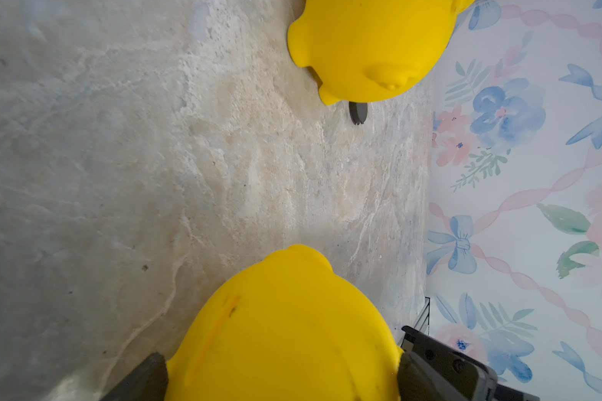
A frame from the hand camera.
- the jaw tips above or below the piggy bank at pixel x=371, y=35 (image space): Below
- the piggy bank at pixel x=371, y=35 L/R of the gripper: Right
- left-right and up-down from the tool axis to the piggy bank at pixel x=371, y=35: Right 5.2 cm, then up 11.0 cm
